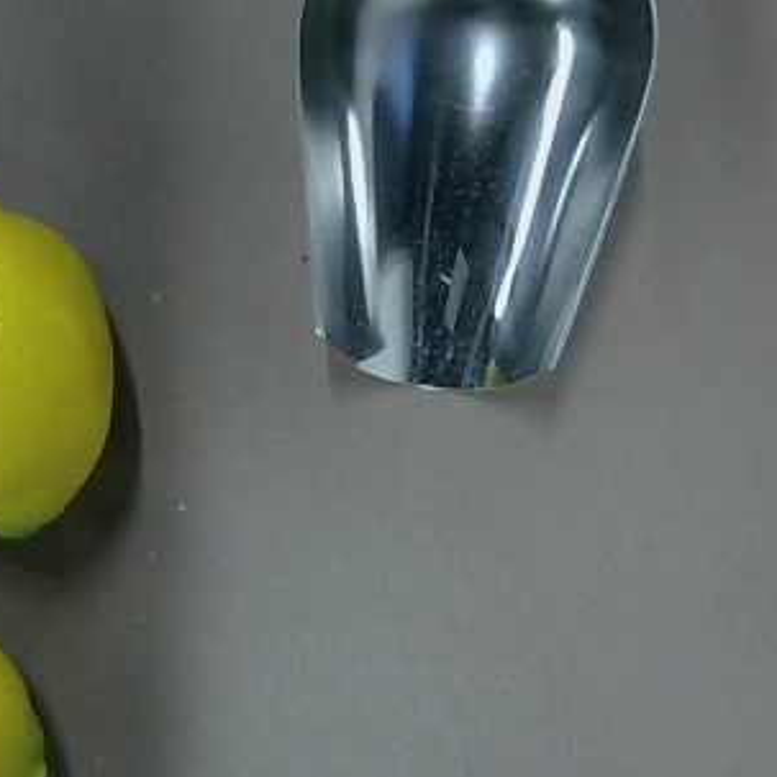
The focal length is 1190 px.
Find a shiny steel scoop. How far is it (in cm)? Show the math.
Pixel: (483, 124)
Edge pixels: (298, 51), (655, 51)
Size in the image = 655 - 298 = 357 px
Real size ~ 9.8 cm
Distance from the camera = focal length * real size / size in the image = 1190 * 9.8 / 357 = 32.7 cm
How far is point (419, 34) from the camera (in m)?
0.325
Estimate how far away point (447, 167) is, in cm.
33.5
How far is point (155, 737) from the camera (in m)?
0.364
